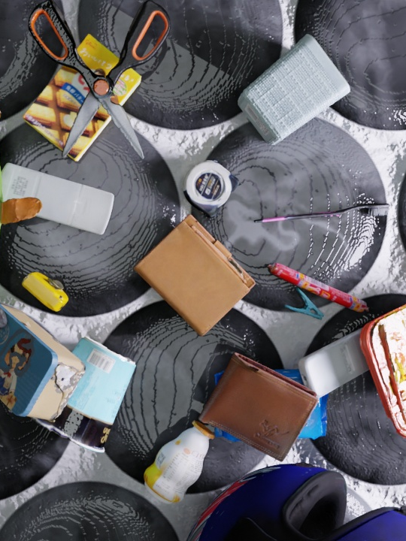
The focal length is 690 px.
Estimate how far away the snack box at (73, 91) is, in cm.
89.4
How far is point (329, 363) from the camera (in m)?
0.909
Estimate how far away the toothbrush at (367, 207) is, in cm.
93.9
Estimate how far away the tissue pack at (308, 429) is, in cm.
92.6
